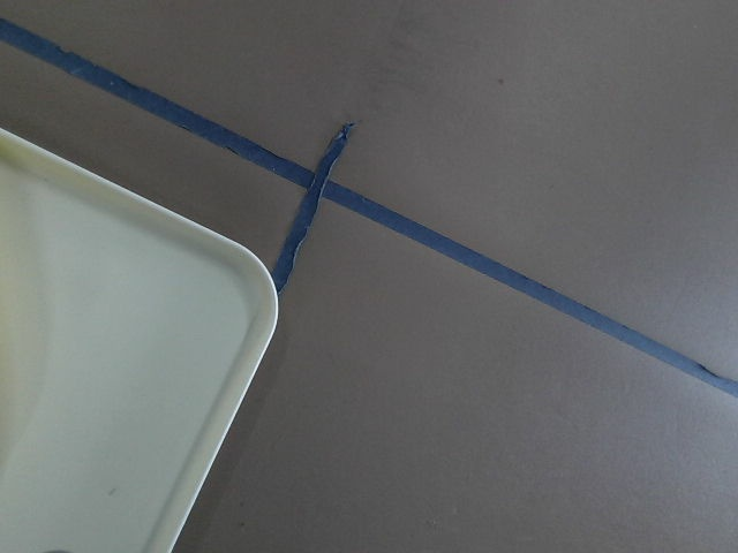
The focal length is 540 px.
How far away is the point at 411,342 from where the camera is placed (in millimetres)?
298

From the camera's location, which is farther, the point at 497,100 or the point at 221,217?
the point at 497,100

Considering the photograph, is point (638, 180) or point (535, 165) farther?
point (638, 180)

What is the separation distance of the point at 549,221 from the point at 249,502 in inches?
9.25

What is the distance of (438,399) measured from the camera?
0.30 meters

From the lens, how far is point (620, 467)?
33.9 cm

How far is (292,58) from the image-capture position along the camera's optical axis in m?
0.29

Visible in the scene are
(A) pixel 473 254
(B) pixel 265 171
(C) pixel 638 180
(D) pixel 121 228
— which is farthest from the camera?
(C) pixel 638 180

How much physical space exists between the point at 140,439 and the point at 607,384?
273 mm

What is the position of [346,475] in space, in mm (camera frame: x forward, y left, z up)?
(282, 12, -103)

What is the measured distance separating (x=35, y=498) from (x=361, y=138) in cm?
23.2

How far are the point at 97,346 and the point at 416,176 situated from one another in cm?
18.5

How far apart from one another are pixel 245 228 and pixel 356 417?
0.378ft

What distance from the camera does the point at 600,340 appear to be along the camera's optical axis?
340 millimetres

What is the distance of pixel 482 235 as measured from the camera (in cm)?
31.7

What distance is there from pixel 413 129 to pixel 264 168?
89 mm

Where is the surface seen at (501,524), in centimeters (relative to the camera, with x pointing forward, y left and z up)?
(30.9, -7.6, -14.2)

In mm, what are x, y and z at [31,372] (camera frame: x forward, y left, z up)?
(235, 149, -41)

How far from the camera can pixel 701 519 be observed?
35.8 centimetres

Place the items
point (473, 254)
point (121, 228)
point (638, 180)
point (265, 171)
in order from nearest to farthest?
1. point (121, 228)
2. point (265, 171)
3. point (473, 254)
4. point (638, 180)

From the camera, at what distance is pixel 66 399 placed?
0.24 m

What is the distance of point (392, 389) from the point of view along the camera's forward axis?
293 mm

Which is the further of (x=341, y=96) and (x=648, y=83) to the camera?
(x=648, y=83)
